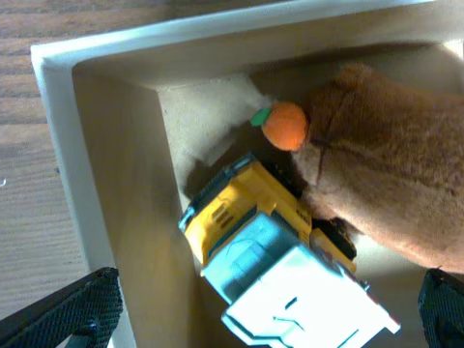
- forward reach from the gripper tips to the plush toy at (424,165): 2.9cm
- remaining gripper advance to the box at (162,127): 10.3cm
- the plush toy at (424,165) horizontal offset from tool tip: Right: 5.7cm
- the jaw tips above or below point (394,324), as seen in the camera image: Above
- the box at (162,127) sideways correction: Left: 5.8cm
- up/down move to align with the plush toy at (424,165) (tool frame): Up: 2.7cm
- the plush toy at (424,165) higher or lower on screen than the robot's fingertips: Higher
